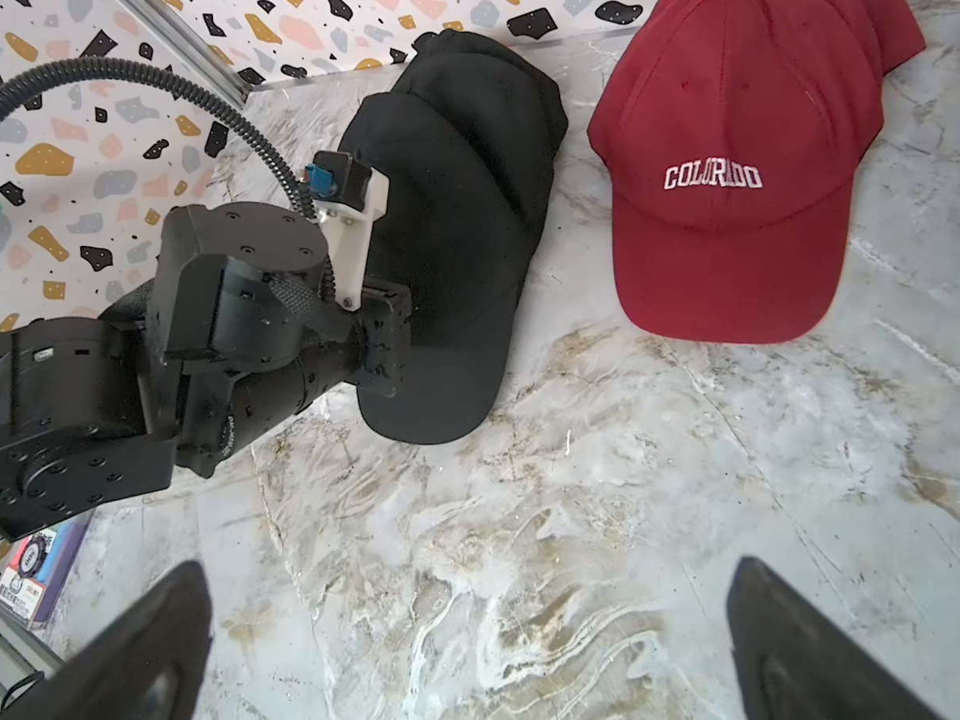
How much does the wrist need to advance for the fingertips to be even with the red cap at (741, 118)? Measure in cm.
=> 30.7cm
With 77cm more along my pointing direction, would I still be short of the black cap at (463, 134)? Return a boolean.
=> False
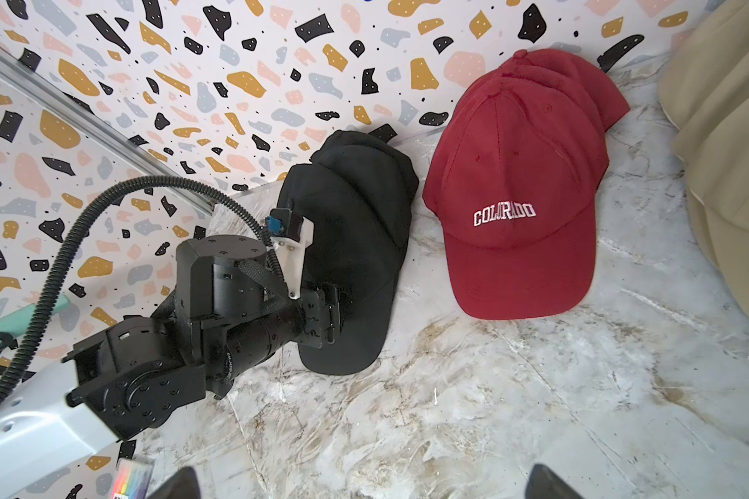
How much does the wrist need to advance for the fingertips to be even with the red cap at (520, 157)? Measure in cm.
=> 31.5cm
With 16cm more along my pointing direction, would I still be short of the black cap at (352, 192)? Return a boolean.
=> True
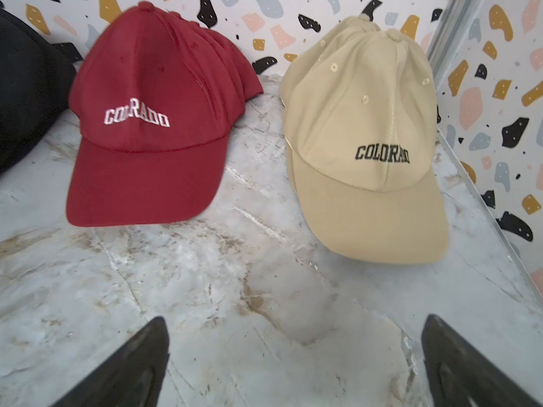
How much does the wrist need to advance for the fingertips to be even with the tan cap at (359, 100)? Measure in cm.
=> 23.0cm
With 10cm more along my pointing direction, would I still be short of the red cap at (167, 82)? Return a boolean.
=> True
